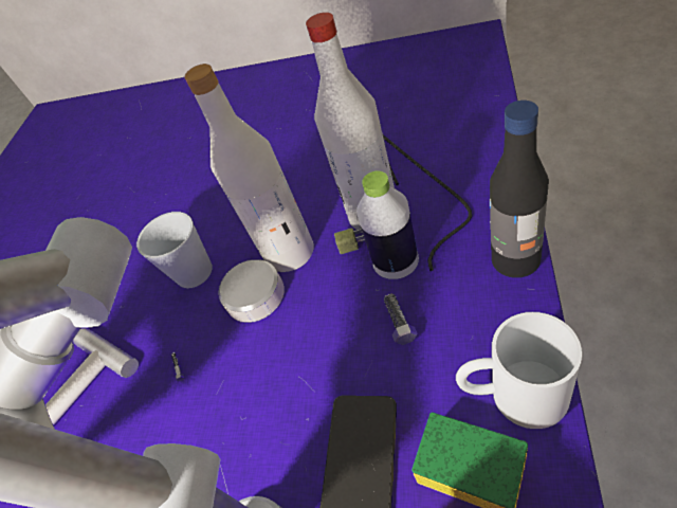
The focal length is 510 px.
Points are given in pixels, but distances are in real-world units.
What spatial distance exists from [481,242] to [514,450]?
285 millimetres

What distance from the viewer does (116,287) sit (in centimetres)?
39.7

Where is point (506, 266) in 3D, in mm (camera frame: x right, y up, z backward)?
(205, -15, -627)

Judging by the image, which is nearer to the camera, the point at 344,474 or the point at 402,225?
the point at 344,474

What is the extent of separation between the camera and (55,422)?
2.179 ft

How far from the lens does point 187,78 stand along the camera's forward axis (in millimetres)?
526

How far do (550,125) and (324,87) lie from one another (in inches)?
68.60

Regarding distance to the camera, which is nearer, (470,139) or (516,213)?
(516,213)

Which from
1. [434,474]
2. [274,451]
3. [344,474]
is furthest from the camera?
[274,451]

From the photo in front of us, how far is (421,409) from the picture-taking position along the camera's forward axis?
56.6 centimetres

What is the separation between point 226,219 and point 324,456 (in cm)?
42.2

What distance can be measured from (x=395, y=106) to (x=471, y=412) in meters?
0.562

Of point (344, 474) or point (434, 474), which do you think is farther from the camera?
point (344, 474)

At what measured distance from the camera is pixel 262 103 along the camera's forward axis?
101.8cm

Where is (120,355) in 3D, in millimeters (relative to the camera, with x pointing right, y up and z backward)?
(-290, -134, -682)

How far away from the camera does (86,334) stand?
2.355ft

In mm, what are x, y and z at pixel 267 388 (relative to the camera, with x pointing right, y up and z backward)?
(-87, -165, -627)

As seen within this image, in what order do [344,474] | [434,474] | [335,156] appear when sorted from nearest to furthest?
[434,474] < [344,474] < [335,156]

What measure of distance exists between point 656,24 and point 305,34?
200.7 centimetres

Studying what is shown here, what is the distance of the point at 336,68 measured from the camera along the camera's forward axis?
0.564m

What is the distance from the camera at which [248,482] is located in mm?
563

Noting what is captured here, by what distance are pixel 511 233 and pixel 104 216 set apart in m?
0.702

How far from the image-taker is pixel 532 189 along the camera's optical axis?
526 mm
